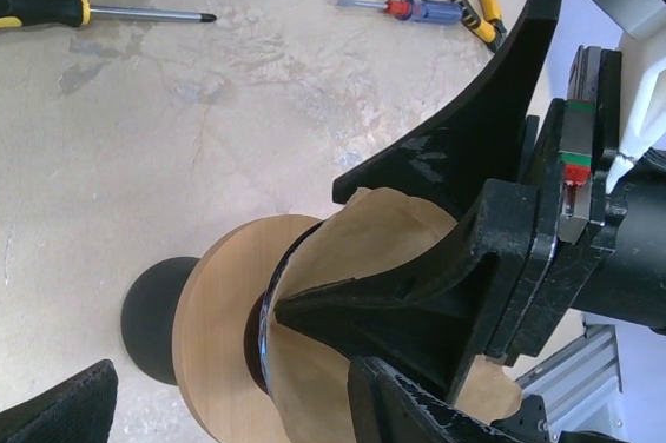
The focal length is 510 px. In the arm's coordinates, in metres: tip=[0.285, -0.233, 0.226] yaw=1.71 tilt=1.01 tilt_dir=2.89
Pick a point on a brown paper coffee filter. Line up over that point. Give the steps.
Brown paper coffee filter: at (387, 225)
Going straight down, the gripper lands at: (84, 335)
Offset right in the picture ~ 0.064 m
Offset up in the picture ~ 0.048 m
Picture right, in the arm's axes = (cos(yaw), sin(yaw)) = (cos(1.71), sin(1.71)) = (-0.139, 0.990)
Picture up, in the arm's axes = (-sin(yaw), cos(yaw)) = (-0.990, -0.139)
Move = offset right * picture right + offset up * picture up = 0.064 * (-0.139, 0.990) + 0.048 * (-0.990, -0.139) = (-0.056, 0.057) m
Goal = tip + move = (0.285, -0.233) + (-0.056, 0.057) = (0.229, -0.176) m
Length of the move = sqrt((-0.056)**2 + 0.057**2) = 0.080 m
Lined up before moving (within 0.02 m)? 0.080 >= 0.02, so no
